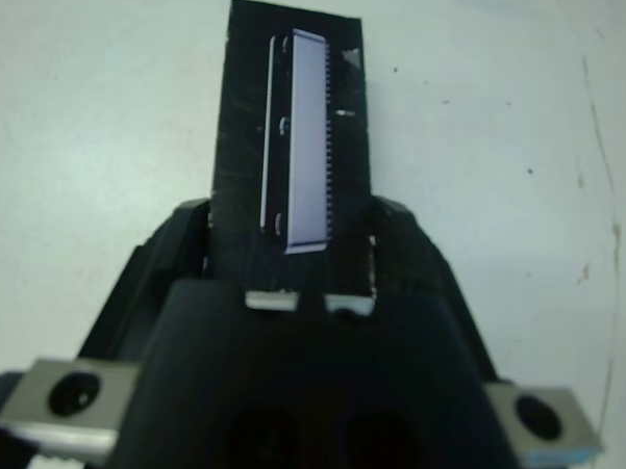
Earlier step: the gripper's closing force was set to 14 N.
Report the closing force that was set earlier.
14 N

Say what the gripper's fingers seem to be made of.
The fingers look like they are made of black plastic.

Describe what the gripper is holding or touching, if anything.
It seems to be holding a flat, black rectangular piece with a pale, toothed strip pictured on it.

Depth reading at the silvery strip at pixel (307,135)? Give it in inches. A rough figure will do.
4 inches

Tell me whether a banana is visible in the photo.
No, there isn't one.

